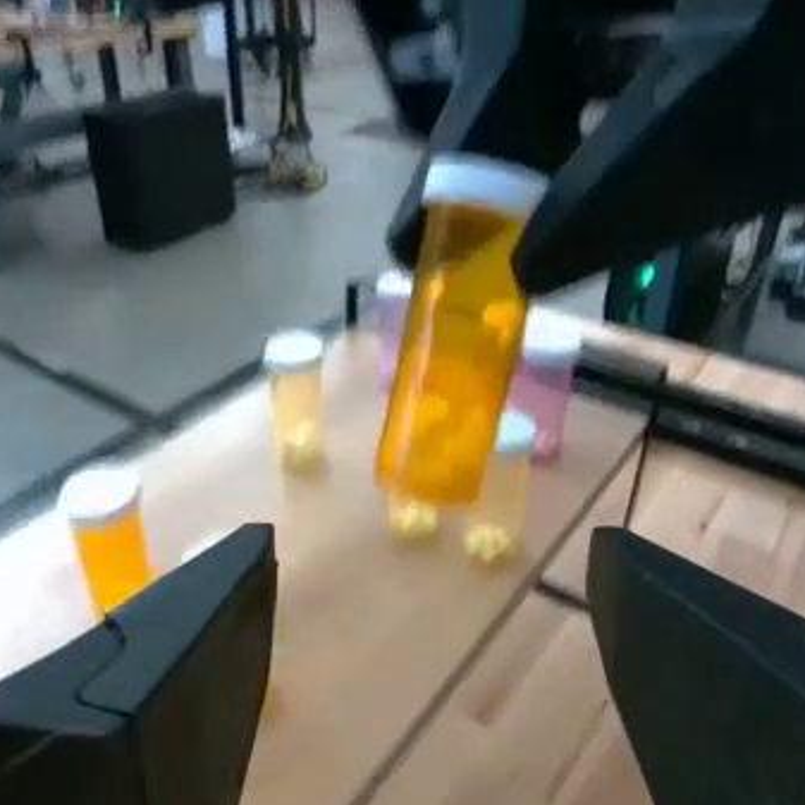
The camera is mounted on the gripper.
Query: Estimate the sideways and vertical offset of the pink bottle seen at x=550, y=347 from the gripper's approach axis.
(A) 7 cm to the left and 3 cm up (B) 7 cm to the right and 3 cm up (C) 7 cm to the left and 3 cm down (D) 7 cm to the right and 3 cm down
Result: (D)
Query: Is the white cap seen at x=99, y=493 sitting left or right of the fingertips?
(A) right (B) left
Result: (B)
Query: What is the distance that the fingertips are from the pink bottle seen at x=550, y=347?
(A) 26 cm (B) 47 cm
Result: (A)
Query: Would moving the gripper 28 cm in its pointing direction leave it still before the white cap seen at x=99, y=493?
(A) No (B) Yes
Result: (A)
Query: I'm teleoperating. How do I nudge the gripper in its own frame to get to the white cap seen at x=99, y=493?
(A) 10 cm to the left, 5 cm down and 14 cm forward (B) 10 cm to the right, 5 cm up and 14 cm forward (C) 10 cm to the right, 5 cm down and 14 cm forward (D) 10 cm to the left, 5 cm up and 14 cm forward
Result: (A)
